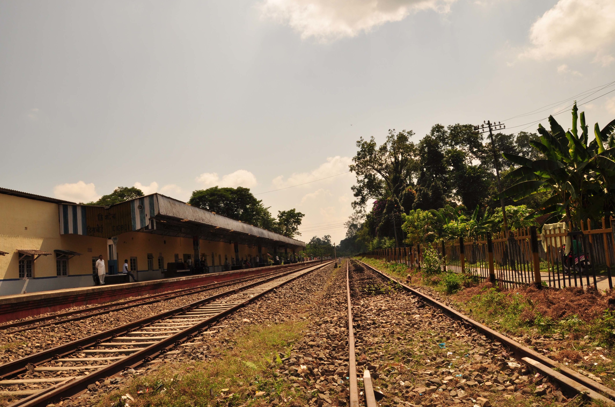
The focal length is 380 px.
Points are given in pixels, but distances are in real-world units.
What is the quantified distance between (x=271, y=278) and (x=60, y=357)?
17845 mm

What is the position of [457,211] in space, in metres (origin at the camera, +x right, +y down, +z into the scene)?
(13.34, 0.67, 33.53)

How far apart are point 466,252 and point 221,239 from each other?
30.6 meters

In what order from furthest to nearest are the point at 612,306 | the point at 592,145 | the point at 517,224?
the point at 517,224 → the point at 592,145 → the point at 612,306

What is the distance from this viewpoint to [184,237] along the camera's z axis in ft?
115

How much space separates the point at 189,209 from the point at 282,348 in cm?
2372

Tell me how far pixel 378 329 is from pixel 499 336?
2281 millimetres

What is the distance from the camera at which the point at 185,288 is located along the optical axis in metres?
22.3

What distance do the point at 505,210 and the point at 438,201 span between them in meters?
19.8

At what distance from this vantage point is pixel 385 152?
4922 cm

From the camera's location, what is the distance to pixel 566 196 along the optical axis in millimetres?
11680

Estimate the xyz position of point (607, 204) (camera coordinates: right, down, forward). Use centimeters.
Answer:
(861, 3, 1082)

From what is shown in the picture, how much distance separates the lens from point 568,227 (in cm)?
1168

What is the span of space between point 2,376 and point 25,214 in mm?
17856

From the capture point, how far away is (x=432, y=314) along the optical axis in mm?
8492

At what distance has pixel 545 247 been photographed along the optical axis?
874 centimetres

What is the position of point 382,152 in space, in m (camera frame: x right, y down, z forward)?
(9.78, -6.63, 49.22)

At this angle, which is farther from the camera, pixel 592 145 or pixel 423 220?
pixel 423 220

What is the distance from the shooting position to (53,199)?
21188mm

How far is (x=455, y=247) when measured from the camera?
1571 centimetres

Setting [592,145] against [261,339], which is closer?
[261,339]

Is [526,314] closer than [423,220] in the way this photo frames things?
Yes

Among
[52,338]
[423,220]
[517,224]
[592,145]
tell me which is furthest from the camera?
[423,220]
